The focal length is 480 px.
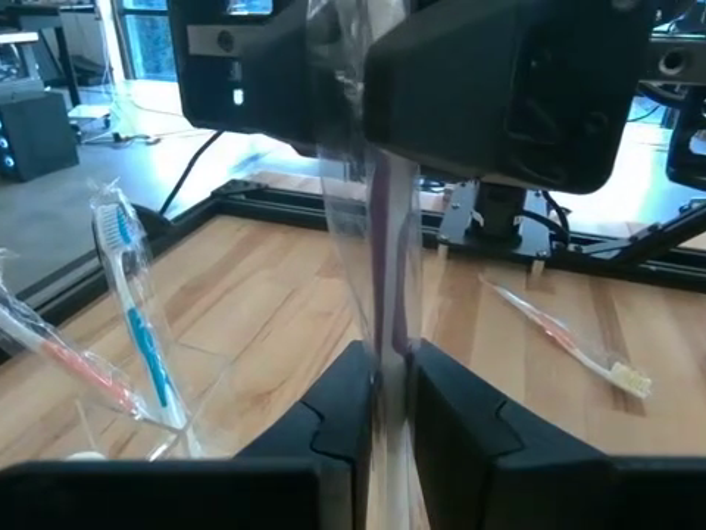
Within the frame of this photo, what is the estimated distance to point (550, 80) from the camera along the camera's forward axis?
3.92 inches

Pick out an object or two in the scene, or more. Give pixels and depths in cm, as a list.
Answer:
- tabletop [609, 427]: 34.2 cm

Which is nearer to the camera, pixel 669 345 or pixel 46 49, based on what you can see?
pixel 669 345

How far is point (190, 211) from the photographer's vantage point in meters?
0.62

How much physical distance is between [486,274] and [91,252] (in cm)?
221.3

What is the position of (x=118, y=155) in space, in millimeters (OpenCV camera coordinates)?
(-1792, -836, 3608)

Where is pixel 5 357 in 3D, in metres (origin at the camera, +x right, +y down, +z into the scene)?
(-0.285, 0.075, 0.382)

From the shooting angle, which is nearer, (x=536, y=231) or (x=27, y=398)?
(x=27, y=398)

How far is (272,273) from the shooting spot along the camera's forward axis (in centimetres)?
51.8

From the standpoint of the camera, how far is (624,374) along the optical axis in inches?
14.77

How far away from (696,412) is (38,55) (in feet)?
14.93

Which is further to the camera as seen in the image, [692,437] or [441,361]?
[692,437]

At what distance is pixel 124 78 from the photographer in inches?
191.55

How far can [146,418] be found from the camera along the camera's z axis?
25.4cm

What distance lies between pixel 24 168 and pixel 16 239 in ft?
3.11

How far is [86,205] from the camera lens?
108.76 inches

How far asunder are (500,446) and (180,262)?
51.9 cm

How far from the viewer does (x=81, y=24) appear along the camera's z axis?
167.76 inches
